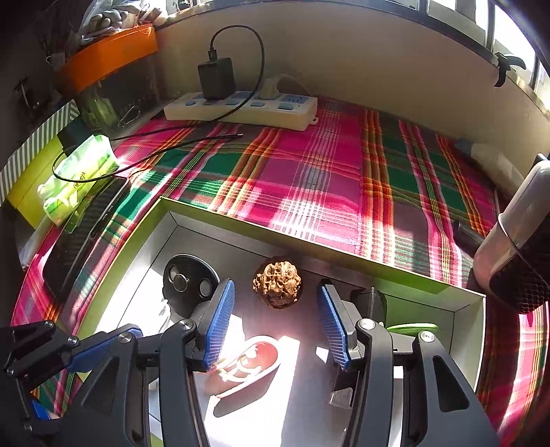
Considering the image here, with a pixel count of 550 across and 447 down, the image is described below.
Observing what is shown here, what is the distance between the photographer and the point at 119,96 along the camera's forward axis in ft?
0.917

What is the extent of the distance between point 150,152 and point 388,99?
0.392 metres

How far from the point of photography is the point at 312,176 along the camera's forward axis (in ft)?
0.636

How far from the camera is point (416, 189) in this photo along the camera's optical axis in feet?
0.616

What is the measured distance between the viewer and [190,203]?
0.600 ft

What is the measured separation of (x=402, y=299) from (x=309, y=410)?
0.094 meters

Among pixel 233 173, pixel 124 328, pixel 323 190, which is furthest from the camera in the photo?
pixel 233 173

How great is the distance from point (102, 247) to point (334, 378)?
0.227 meters

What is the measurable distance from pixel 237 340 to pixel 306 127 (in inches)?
10.08

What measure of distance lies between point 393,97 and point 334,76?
0.109 meters

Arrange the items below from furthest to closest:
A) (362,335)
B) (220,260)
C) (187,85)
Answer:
(187,85)
(220,260)
(362,335)

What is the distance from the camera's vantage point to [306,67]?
28.6cm

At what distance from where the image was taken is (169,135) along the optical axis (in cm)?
27.2

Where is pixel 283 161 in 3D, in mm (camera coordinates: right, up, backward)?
(10, 71, -209)

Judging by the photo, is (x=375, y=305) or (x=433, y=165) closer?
(x=375, y=305)

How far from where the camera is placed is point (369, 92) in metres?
0.284

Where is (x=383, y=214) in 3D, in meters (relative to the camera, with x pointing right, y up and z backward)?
(0.097, 0.014, -0.169)

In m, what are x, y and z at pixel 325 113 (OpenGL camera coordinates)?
(0.080, 0.179, -0.284)

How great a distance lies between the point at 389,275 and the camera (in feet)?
0.353

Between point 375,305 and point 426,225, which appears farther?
point 426,225

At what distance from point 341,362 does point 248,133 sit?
0.259 meters

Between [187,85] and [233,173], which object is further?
[187,85]

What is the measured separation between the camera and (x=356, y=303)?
0.103 metres
